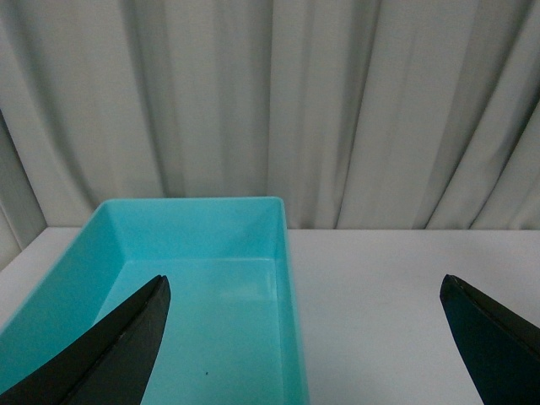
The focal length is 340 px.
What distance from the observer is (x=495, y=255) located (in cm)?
52.1

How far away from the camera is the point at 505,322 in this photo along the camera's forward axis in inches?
3.06

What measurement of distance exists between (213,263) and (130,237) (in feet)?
0.402

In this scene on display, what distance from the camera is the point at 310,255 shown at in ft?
1.685

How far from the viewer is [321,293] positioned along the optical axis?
1.469 feet

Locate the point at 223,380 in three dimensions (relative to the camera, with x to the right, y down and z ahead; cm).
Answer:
(-4.7, 17.5, 33.8)

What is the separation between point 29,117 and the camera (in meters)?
0.453

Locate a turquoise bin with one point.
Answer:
(221, 329)

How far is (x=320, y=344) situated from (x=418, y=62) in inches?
14.05

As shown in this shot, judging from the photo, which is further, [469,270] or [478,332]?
[469,270]

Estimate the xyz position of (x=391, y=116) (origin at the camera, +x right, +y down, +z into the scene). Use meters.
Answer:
(0.161, -0.121, 0.445)

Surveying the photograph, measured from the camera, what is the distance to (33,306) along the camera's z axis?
30.8 centimetres

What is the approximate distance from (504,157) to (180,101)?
0.474m

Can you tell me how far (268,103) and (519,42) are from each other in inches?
12.04

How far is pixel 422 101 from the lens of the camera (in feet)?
1.426

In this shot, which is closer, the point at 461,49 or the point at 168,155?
the point at 461,49

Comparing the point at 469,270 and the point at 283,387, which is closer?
the point at 283,387

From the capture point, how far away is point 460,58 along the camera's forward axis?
408 millimetres
